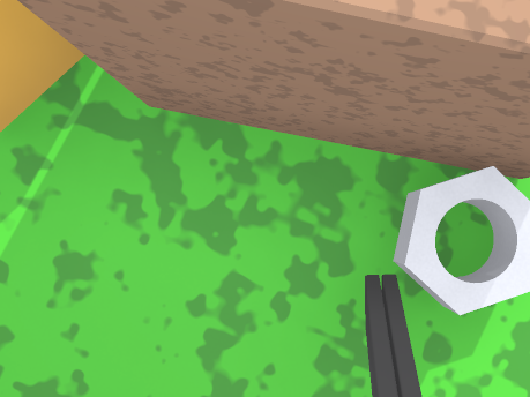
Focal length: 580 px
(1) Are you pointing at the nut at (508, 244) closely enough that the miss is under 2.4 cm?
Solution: No
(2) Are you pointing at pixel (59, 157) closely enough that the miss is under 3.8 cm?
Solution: No
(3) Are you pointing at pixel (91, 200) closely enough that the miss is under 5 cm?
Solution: No
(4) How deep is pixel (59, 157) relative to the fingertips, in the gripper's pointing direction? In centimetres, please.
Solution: About 1.5 cm
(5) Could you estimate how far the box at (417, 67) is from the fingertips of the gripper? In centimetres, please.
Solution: About 8.4 cm
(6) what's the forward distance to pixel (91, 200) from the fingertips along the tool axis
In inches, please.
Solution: About 0.4 in
